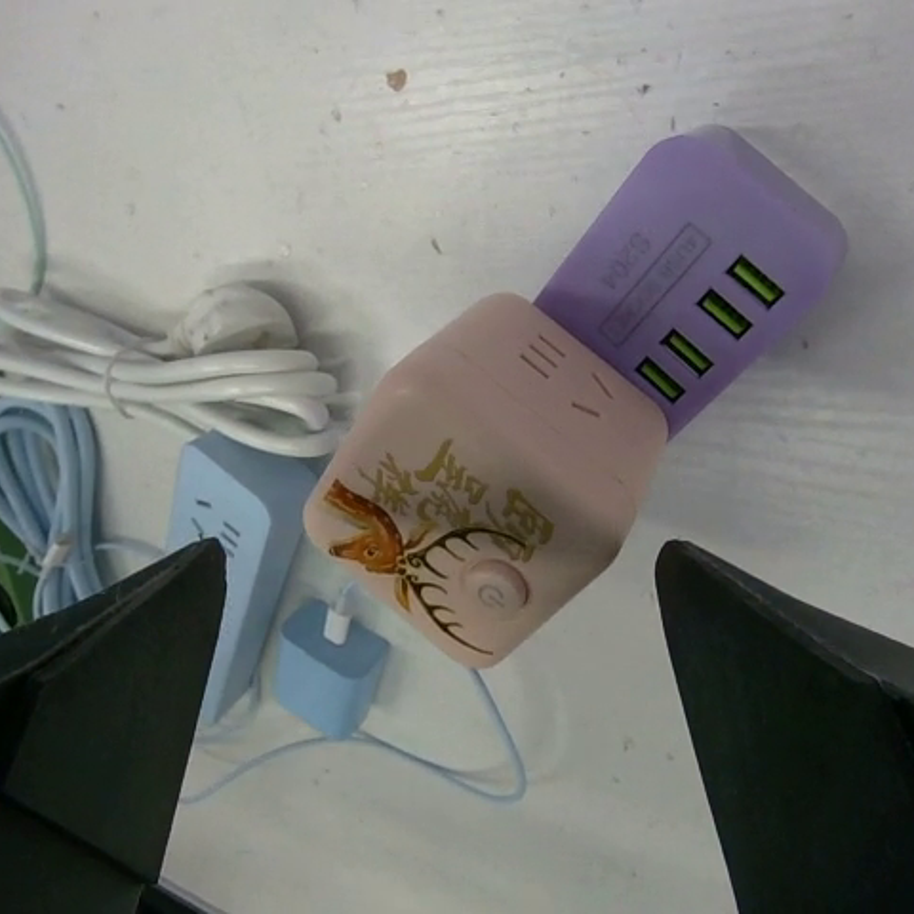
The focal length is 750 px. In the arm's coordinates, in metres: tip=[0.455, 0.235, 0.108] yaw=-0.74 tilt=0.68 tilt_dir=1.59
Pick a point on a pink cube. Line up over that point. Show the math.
Pink cube: at (499, 505)
Spot straight below the gripper: (456, 545)
Error right in the picture ≈ 0.010 m
Error up in the picture ≈ 0.010 m
Picture right, in the arm's axes = (cos(yaw), sin(yaw)) = (cos(-0.74), sin(-0.74)) = (0.738, -0.674)
Picture up, in the arm's axes = (-sin(yaw), cos(yaw)) = (0.674, 0.738)
Move = error right * picture right + error up * picture up = 0.010 * (0.738, -0.674) + 0.010 * (0.674, 0.738) = (0.014, 0.001) m
Target = tip + move = (0.455, 0.235) + (0.014, 0.001) = (0.469, 0.236) m
Length of the move = sqrt(0.014^2 + 0.001^2) = 0.014 m
Lined up to begin with (within 0.02 m)? 0.014 < 0.02, so yes
